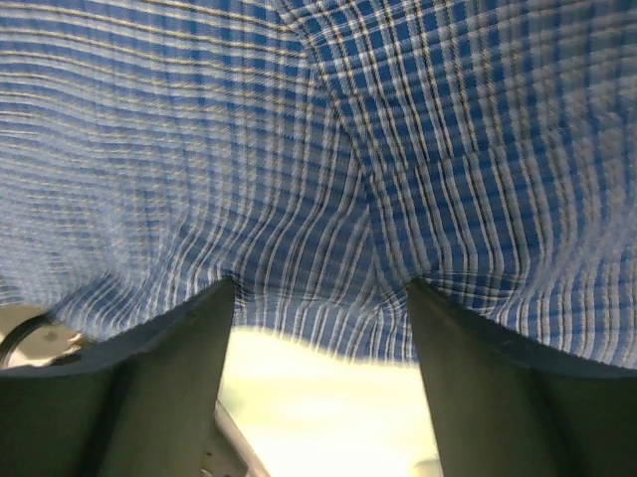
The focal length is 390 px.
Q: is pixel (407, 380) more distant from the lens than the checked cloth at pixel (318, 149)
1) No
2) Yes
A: 2
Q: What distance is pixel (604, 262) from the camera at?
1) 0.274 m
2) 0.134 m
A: 2
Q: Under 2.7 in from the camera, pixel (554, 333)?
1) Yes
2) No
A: 2
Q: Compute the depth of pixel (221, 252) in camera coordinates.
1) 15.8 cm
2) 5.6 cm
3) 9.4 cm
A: 1
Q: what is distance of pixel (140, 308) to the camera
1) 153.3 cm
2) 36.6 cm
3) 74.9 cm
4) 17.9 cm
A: 4
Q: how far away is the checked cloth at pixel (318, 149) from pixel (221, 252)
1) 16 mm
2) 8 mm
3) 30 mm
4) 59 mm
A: 4
